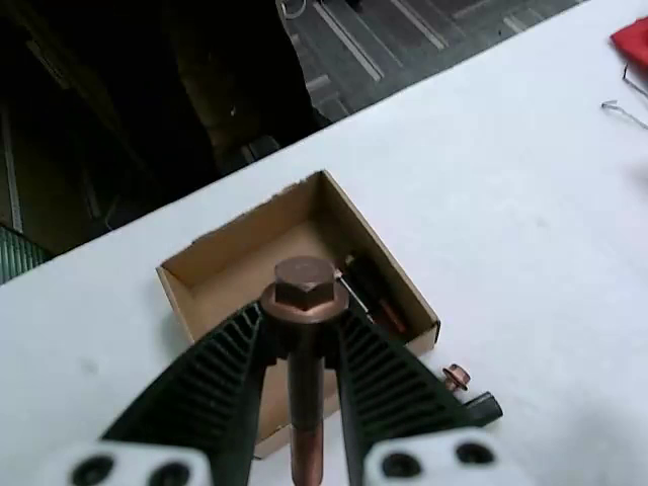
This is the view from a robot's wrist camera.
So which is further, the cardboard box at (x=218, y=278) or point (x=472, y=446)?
The cardboard box at (x=218, y=278) is the farther one.
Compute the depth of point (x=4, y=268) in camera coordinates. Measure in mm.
That's 939 millimeters.
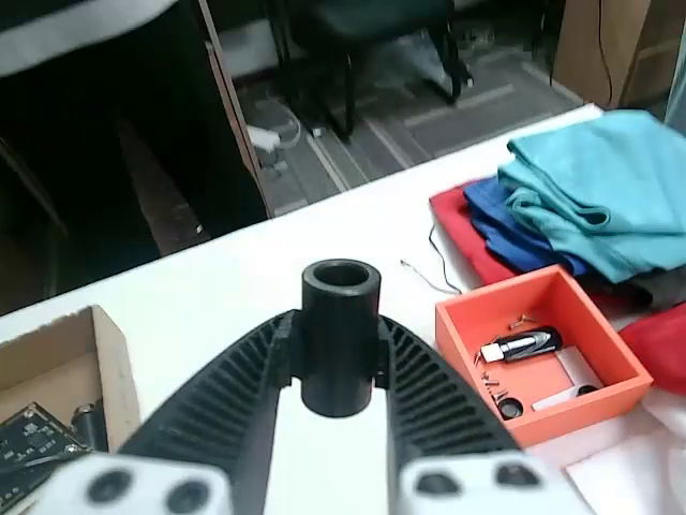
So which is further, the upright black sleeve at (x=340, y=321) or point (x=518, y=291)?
Point (x=518, y=291) is the farther one.
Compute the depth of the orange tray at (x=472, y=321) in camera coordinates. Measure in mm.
That's 378 millimeters.
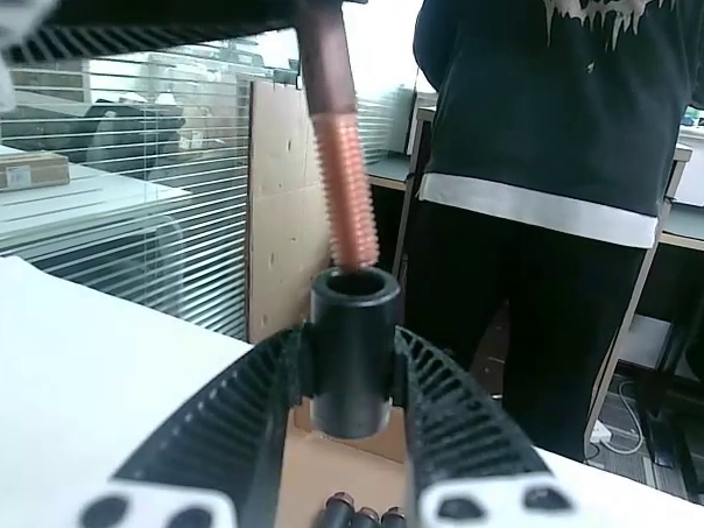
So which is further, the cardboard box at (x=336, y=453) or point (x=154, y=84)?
Point (x=154, y=84) is the farther one.
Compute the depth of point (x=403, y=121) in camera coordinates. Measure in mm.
That's 2036 millimeters.
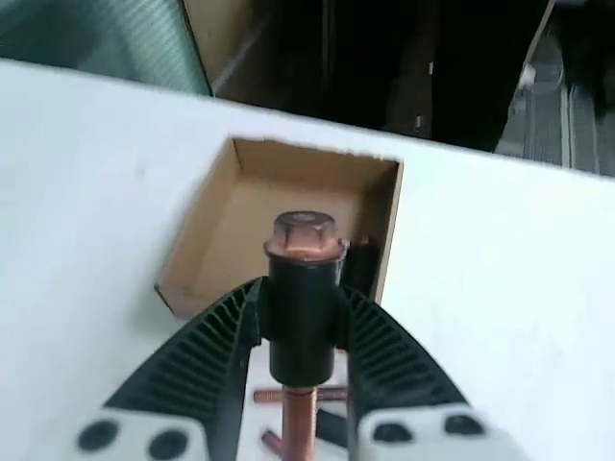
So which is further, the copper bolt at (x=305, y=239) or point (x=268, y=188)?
Point (x=268, y=188) is the farther one.
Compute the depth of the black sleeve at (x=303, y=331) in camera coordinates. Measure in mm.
That's 126 millimeters.
